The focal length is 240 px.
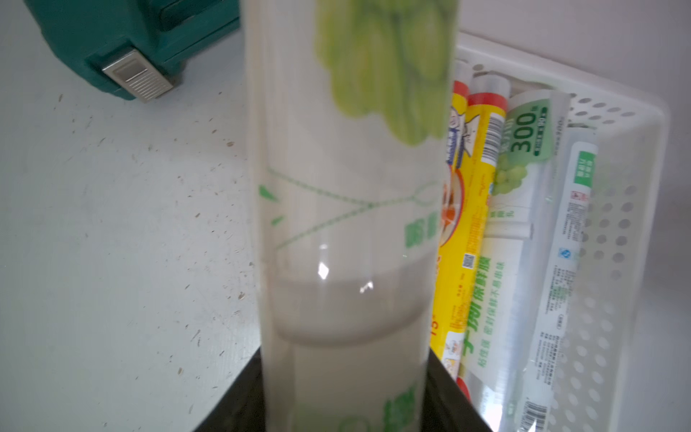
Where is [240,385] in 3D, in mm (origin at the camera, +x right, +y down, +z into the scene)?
(-30, 46, 70)

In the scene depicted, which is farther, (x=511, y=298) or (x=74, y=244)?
(x=74, y=244)

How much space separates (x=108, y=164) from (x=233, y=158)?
121mm

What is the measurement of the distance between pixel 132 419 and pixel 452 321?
327 mm

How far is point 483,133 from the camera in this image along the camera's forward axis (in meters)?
0.201

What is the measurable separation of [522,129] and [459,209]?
0.272 ft

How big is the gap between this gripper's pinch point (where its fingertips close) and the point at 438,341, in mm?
138

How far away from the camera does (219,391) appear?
25.1 centimetres

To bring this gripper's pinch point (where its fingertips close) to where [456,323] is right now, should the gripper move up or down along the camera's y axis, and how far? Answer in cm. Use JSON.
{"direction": "down", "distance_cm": 3.4}

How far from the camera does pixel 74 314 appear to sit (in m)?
0.236

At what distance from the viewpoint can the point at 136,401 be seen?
0.796 feet

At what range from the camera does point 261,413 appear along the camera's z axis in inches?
2.92

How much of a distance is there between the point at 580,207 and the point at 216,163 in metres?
0.367

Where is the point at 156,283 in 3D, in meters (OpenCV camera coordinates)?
(-0.191, 0.065, 0.244)

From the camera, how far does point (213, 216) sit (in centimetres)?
25.0

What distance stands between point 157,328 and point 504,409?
1.071 feet

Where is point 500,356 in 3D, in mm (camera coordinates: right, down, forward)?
(128, 109, 198)

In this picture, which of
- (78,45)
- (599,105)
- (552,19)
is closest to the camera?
(78,45)

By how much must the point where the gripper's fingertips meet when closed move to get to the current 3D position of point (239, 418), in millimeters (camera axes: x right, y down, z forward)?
(-27, -1, -33)

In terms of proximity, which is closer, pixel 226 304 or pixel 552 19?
pixel 226 304

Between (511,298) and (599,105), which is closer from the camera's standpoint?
(511,298)

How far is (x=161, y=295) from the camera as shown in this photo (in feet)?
0.803

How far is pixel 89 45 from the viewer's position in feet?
0.623

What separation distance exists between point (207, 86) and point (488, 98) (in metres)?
0.270

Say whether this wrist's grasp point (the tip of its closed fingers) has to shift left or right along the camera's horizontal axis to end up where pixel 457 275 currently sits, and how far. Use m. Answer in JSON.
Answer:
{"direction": "right", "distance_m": 0.094}

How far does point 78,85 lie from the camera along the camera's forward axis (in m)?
0.239

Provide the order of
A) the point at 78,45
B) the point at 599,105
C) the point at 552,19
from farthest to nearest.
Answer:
the point at 552,19 → the point at 599,105 → the point at 78,45
